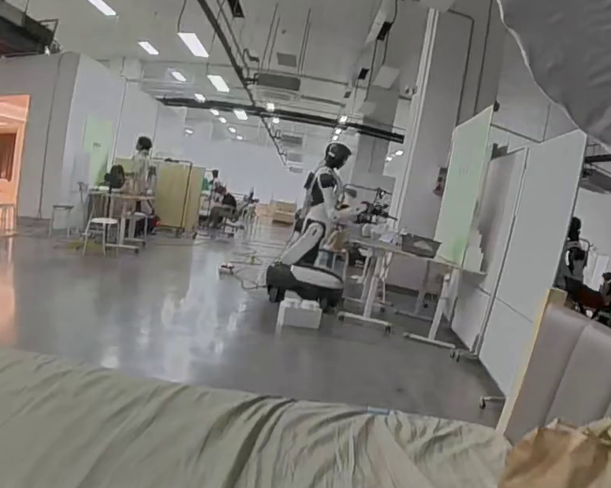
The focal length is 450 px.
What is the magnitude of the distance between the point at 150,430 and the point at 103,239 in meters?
5.103

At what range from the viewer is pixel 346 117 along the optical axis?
740.8 centimetres

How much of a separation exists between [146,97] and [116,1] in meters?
1.758

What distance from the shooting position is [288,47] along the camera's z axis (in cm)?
753.7

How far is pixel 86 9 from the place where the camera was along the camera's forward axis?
624.7 cm

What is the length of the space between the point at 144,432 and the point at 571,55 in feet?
4.057

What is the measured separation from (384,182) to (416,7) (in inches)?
109.05

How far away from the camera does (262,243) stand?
6726 millimetres

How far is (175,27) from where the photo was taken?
22.439 ft

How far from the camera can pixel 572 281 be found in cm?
325.3

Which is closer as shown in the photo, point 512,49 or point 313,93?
point 512,49

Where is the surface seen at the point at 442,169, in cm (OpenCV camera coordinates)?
(176.2, -103.1, 573.9)

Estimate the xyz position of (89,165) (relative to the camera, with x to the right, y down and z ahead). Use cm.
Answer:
(-347.0, -146.3, 688.5)

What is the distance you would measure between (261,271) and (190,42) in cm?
422.4

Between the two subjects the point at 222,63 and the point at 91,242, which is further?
the point at 222,63

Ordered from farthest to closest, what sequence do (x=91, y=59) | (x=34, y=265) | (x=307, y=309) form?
(x=91, y=59)
(x=34, y=265)
(x=307, y=309)

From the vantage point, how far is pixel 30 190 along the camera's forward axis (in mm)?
6308

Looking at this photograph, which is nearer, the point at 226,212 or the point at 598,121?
the point at 598,121

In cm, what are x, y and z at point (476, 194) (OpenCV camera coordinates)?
(142.6, -47.2, 366.7)

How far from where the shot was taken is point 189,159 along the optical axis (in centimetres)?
717.2

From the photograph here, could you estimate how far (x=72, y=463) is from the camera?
0.572 meters

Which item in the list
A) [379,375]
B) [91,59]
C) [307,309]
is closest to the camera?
[379,375]

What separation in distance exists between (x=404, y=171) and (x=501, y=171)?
7.020 feet
